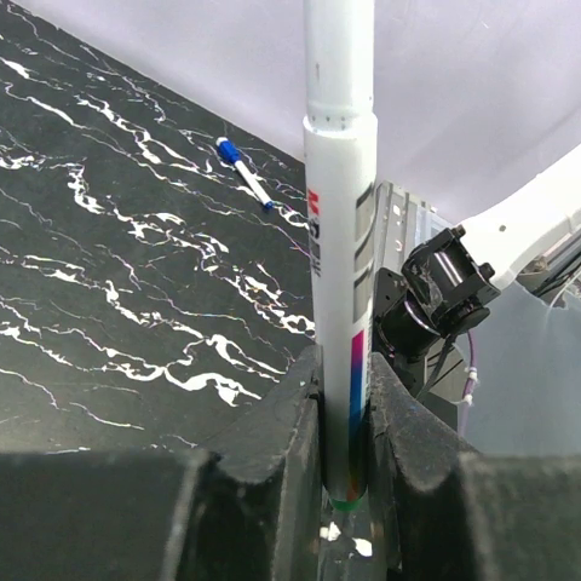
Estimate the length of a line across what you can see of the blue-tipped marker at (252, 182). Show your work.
Physical size ≈ 10.8 cm
Opposite edges: (218, 139), (272, 207)
Apparent size = √((272 - 218)² + (207 - 139)²) = 87 px
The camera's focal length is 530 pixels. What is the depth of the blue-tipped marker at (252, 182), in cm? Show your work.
Distance from the camera = focal length × physical size / apparent size = 530 × 10.8 / 87 = 65.8 cm
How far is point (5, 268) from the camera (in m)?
0.405
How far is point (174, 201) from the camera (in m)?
0.542
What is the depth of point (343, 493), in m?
0.117
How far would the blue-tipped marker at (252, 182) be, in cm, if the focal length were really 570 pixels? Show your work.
Distance from the camera = focal length × physical size / apparent size = 570 × 10.8 / 87 = 70.8 cm
